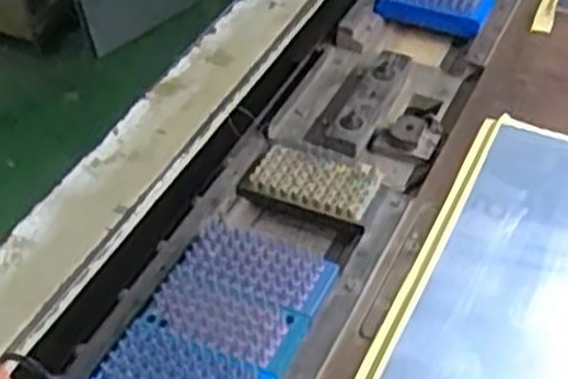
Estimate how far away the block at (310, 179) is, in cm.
74.9
